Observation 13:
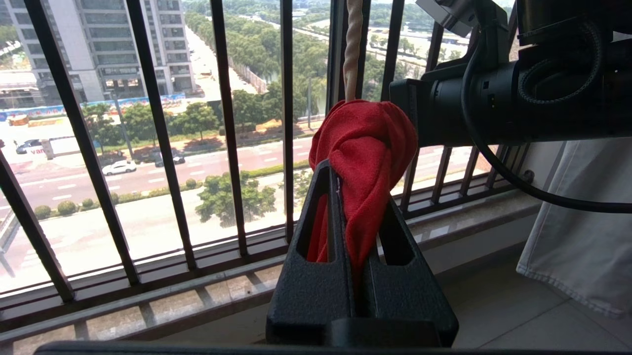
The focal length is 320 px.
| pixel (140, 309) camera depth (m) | 0.484 |
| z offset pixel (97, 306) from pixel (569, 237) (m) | 0.134 |
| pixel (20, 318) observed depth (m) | 0.453 |
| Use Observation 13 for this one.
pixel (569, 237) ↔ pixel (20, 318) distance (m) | 0.712 |
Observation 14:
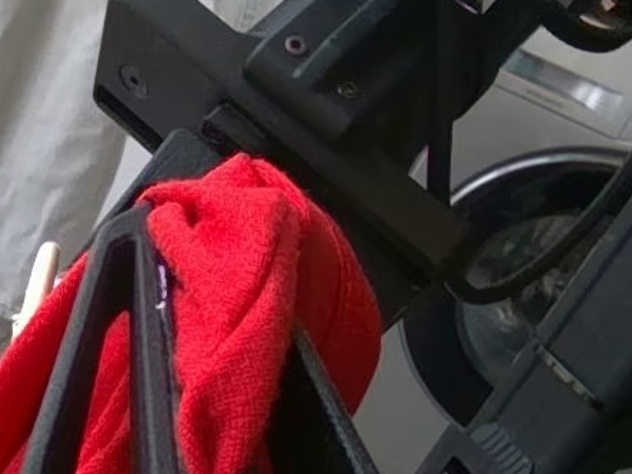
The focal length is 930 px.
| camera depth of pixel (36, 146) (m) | 0.878 |
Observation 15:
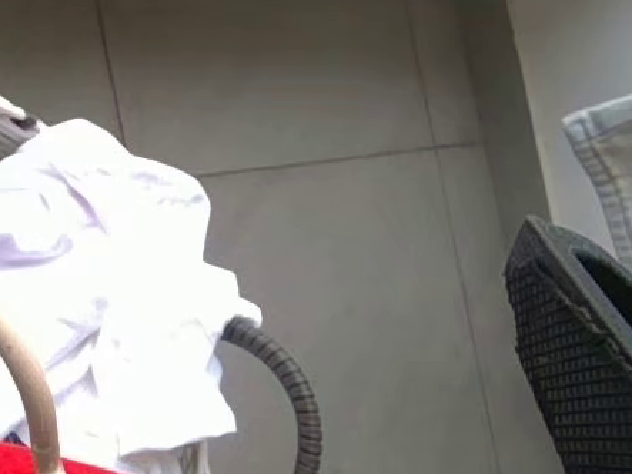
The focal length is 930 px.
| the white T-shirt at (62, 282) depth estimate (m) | 0.431 |
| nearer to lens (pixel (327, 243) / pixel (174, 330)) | pixel (174, 330) |
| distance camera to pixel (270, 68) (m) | 1.168 |
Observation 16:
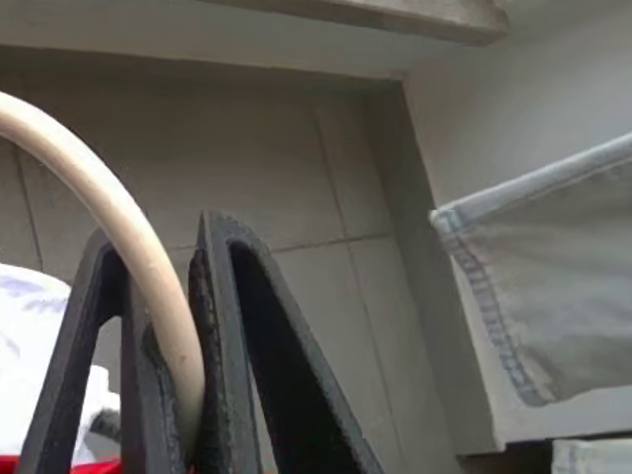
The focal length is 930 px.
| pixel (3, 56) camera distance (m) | 0.936 |
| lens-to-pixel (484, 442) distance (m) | 1.534 |
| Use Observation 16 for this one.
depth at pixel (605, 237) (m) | 0.784 |
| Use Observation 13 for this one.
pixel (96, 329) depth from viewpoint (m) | 0.469 |
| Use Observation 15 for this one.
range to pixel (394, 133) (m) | 1.361 |
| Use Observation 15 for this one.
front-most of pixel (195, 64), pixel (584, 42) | pixel (195, 64) |
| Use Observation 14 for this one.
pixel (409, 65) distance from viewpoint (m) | 0.261 |
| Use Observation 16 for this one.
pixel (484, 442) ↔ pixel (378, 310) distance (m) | 0.263 |
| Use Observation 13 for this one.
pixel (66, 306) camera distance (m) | 0.463 |
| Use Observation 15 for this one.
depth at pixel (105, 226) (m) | 0.450 |
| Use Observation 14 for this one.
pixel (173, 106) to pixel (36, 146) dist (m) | 0.652 |
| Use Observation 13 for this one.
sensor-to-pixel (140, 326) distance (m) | 0.470 |
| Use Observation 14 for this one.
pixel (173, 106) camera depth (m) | 0.270 |
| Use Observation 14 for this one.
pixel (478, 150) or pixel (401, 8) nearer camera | pixel (401, 8) |
